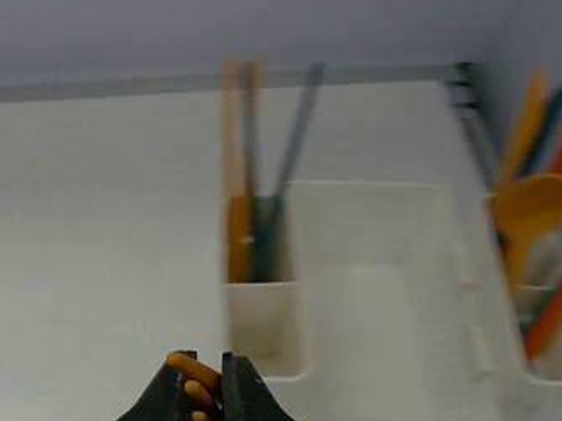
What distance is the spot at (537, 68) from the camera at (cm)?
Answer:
Roughly 60.9cm from the viewpoint.
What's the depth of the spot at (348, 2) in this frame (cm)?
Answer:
About 64.2cm from the camera.
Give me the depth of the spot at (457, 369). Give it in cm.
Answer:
Looks like 41.3cm.
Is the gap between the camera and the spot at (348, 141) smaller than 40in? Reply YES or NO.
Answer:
YES
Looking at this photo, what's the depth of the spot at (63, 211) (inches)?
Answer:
It's 21.2in away.
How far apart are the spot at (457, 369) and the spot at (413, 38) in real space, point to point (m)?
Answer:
They're about 0.389m apart.
